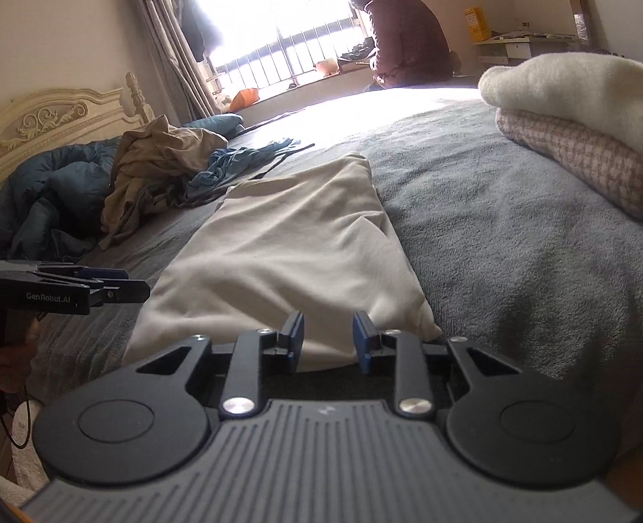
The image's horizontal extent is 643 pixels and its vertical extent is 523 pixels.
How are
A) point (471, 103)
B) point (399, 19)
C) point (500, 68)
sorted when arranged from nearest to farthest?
point (500, 68)
point (471, 103)
point (399, 19)

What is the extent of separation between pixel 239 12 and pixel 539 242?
3.437m

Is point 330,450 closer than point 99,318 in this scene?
Yes

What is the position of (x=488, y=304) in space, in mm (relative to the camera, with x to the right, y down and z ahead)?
(102, 35, 168)

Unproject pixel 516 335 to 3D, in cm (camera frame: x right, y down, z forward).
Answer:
(11.2, 5.1, 14.6)

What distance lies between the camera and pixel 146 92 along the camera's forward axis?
187.0cm

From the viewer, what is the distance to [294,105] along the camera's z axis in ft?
7.420

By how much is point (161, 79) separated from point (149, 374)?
285.1 centimetres

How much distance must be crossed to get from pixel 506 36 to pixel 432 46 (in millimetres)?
871

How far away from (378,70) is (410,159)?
1196 millimetres

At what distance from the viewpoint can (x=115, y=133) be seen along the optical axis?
4.828ft

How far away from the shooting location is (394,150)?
46.4 centimetres

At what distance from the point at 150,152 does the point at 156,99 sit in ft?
6.076

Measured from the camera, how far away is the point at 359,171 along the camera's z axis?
31.0cm

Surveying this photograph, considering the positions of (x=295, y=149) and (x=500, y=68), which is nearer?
(x=500, y=68)

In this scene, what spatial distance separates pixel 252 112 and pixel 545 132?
2443 millimetres

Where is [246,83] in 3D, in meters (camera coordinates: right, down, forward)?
(-0.873, -1.799, 2.837)

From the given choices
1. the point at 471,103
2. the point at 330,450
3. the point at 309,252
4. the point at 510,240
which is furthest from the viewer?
the point at 471,103

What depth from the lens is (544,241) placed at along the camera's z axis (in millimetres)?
185

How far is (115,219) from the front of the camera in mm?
683

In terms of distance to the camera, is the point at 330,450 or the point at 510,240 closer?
the point at 330,450

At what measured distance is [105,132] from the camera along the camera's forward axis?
1389 mm

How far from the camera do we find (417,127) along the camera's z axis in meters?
0.557
